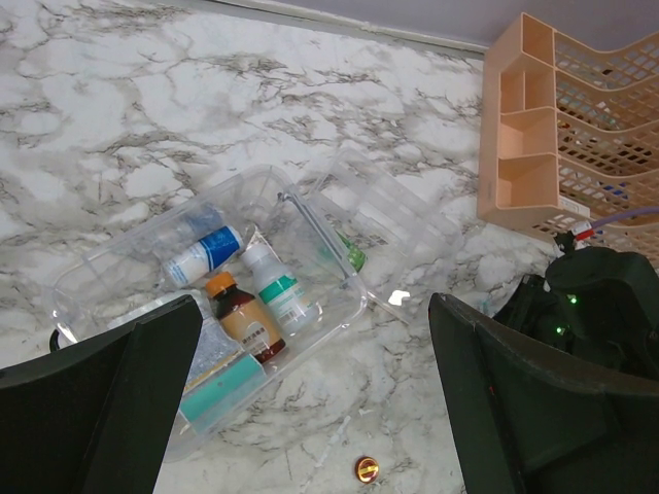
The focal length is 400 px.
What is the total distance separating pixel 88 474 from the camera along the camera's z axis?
8.0 cm

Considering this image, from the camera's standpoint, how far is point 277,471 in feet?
1.347

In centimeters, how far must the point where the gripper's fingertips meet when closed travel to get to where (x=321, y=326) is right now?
31.3

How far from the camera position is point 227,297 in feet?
1.333

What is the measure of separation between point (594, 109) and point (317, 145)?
19.31 inches

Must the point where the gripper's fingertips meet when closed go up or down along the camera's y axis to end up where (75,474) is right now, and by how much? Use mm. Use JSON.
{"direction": "down", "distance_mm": 24}

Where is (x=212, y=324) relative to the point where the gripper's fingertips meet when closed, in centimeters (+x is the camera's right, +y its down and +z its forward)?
(-11.0, 5.2, 24.1)

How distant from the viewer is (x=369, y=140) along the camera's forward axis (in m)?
0.564

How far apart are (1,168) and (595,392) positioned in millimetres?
516

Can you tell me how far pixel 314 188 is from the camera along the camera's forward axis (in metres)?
0.513

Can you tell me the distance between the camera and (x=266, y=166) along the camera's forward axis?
0.365m

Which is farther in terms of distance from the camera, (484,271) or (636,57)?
(636,57)

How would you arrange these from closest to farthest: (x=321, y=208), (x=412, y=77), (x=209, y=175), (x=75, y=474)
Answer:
1. (x=75, y=474)
2. (x=209, y=175)
3. (x=321, y=208)
4. (x=412, y=77)

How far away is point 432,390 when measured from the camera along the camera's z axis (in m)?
0.493

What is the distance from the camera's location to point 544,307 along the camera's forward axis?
1.386ft

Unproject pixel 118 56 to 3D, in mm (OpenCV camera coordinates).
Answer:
(-255, -233, 474)

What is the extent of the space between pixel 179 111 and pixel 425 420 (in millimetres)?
472

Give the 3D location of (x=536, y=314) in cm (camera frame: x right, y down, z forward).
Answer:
(21.4, 6.5, 42.2)

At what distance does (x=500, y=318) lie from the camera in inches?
18.71

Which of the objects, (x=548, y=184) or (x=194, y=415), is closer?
(x=194, y=415)

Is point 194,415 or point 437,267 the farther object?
point 437,267

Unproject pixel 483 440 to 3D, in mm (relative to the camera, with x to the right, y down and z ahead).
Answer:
(38, 47, 100)

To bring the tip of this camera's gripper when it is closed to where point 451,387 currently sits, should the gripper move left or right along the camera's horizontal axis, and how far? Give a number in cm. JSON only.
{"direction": "right", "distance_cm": 4.4}

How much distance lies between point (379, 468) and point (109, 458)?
1.374 ft

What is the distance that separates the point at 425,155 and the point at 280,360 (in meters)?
0.368

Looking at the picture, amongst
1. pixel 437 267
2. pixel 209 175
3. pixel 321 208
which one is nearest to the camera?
pixel 209 175

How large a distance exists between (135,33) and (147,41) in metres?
0.017
